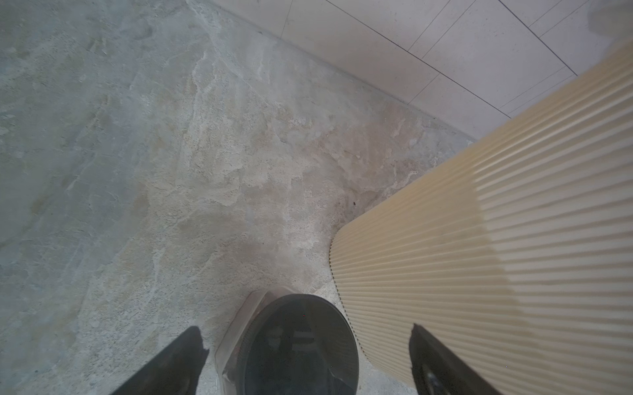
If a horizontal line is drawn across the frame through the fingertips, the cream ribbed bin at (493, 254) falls above it.
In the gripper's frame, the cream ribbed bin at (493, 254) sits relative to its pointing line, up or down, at 0.9 cm up.
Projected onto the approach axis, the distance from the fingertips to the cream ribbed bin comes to 3.9 cm.
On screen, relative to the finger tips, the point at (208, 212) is higher.
